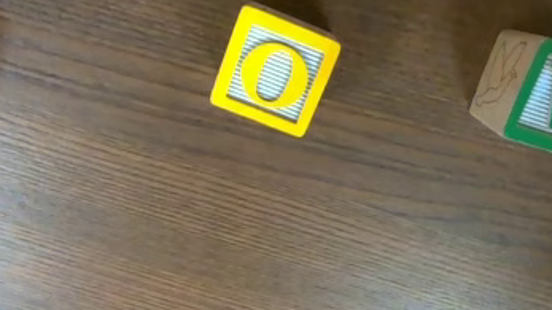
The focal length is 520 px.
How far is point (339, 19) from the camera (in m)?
0.173
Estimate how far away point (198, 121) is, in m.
0.186
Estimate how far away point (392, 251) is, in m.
0.200
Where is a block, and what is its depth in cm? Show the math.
Pixel: (282, 54)
Edge pixels: (256, 119), (294, 20)
Size in the image = √((294 − 256)² + (119 − 20)²) = 106 px
Physical size ≈ 3.1 cm
Depth = focal length × physical size ÷ size in the image = 520 × 3.1 ÷ 106 = 15.2 cm
